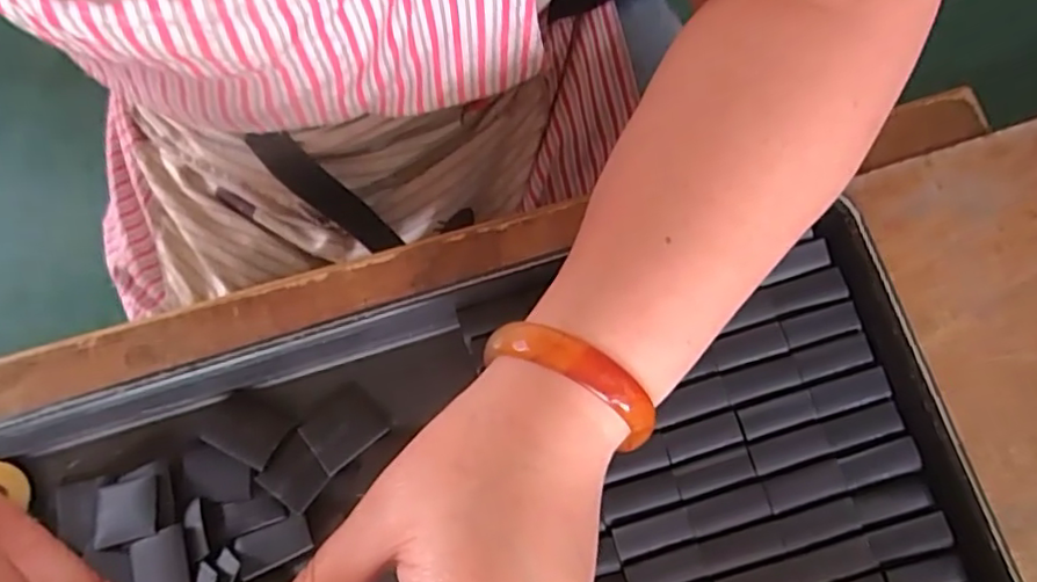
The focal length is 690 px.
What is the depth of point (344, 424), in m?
0.300
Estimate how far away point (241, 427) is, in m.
0.301
